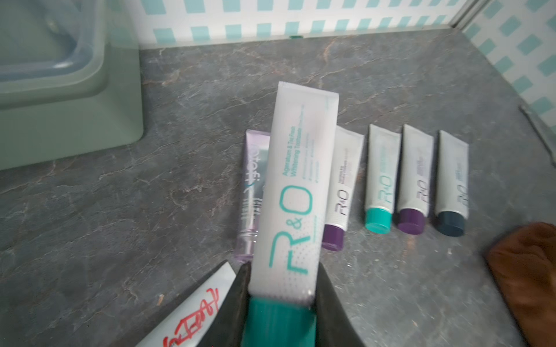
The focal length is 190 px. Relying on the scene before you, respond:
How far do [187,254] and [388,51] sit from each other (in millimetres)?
488

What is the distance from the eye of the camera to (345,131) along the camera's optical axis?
0.961ft

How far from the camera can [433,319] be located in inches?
8.42

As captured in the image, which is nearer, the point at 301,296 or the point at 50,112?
the point at 301,296

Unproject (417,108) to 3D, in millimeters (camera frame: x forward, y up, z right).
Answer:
(342, 100, 243)

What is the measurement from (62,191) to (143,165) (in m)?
0.080

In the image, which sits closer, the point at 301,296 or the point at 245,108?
the point at 301,296

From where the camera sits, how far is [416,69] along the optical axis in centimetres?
38.8

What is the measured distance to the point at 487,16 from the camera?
0.477m

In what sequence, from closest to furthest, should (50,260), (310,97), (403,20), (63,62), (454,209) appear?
(310,97)
(63,62)
(50,260)
(454,209)
(403,20)

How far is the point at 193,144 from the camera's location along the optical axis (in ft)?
0.825

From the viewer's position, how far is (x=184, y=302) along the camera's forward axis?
0.183m

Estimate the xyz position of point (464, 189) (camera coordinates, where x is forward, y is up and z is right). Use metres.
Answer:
(0.258, -0.025, 0.246)

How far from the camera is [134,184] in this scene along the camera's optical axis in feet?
0.727

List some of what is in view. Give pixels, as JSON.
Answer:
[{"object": "clear lilac tube", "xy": [252, 193]}]

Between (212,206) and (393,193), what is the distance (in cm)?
21.9

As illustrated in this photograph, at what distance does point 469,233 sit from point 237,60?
417mm

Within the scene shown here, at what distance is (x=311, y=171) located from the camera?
9.0cm
